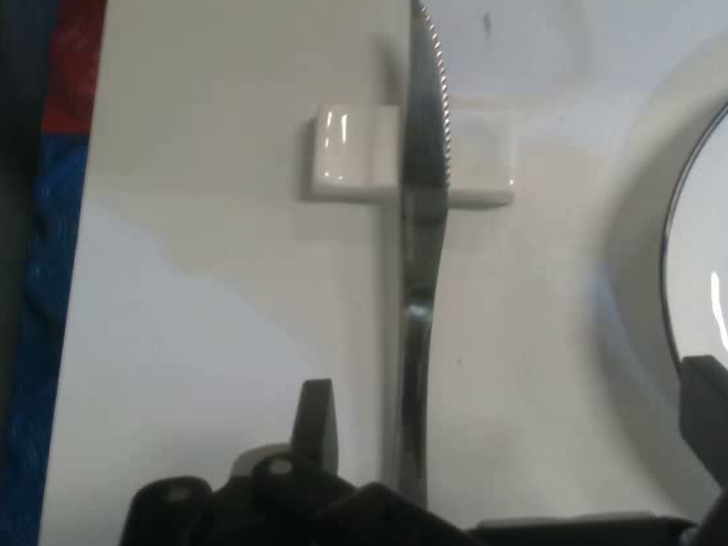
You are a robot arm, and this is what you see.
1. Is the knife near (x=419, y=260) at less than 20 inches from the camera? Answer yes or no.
Yes.
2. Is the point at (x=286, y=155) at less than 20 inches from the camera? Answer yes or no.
Yes.
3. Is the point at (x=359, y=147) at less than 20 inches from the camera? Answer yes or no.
Yes.
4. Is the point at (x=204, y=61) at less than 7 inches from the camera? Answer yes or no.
No.
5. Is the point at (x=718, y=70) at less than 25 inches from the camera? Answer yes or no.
Yes.
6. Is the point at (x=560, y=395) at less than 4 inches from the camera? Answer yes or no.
No.
